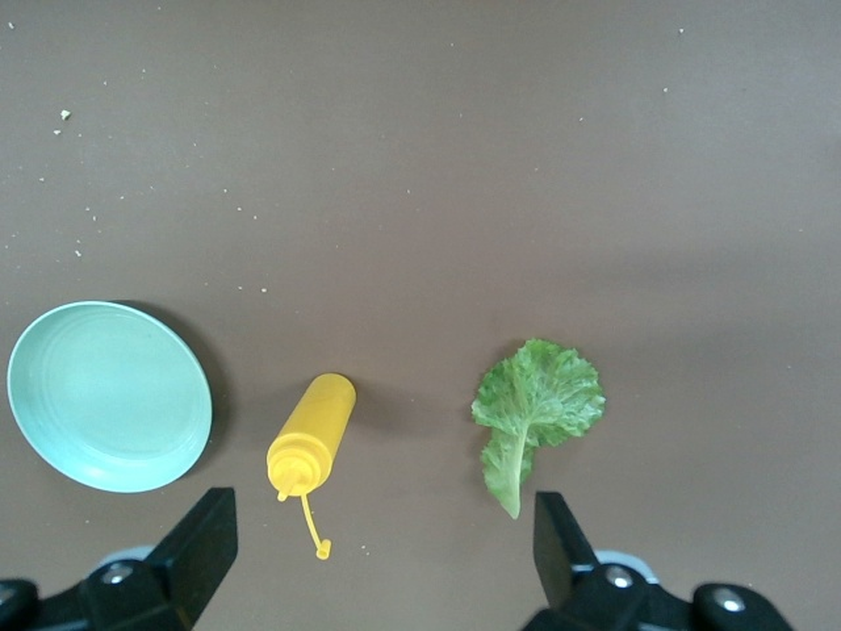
The remaining forward travel before the fingers are even with the lettuce leaf is 31 cm.
The yellow squeeze bottle is located 21 cm from the end effector's fingertips.
Measured sideways from the fingers, the position of the lettuce leaf is 12 cm to the right.
